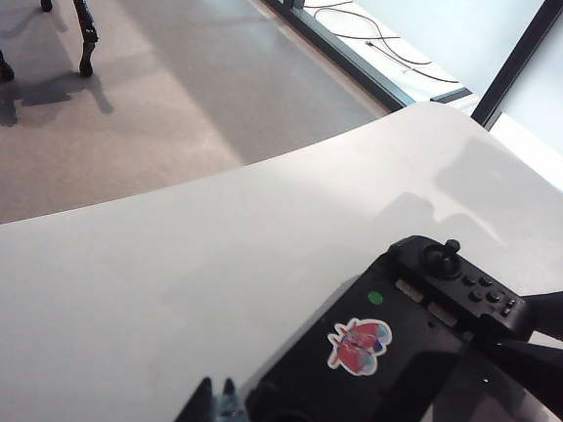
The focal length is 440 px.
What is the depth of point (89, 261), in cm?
31.5
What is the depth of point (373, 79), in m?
1.813
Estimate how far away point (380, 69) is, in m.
1.882
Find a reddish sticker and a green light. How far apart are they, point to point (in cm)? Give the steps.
Reddish sticker: at (362, 339), depth ≈ 28.3 cm
Green light: at (374, 297), depth ≈ 30.6 cm
Offset in the image plane ≈ 2.7 cm
Depth offset = 30.6 - 28.3 = 2.3 cm
Distance = √(offset in the image plane² + depth offset²) = √(2.7² + 2.3²) = 3.5 cm
